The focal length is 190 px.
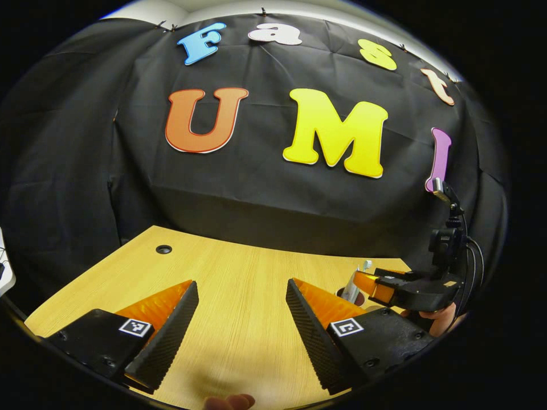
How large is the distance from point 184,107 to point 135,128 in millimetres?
211

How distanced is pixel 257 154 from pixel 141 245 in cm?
52.7

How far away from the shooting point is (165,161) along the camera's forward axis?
0.542m

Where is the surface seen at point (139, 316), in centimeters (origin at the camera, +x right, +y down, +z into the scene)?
(-7.4, 7.4, 6.4)

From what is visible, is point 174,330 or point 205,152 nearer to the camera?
point 174,330

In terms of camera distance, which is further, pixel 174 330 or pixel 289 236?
pixel 289 236

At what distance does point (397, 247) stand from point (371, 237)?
0.195 metres

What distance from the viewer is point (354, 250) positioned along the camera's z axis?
2.188 ft

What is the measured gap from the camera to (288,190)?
591 mm

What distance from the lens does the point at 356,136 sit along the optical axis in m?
0.531

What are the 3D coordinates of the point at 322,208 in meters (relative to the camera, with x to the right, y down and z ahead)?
(0.167, 0.014, 0.608)

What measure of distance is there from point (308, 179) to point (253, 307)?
45.5 centimetres

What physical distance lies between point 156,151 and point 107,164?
0.790ft

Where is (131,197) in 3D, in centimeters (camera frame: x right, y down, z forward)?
(-55.4, -3.6, 56.1)

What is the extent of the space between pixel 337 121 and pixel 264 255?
1.885 ft

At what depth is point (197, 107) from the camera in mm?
512

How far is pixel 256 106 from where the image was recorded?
525 mm

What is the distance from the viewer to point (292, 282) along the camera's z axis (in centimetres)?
13.7

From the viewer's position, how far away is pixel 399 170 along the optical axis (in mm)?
549

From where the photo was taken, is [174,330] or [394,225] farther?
[394,225]

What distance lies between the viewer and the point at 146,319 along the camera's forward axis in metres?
0.064
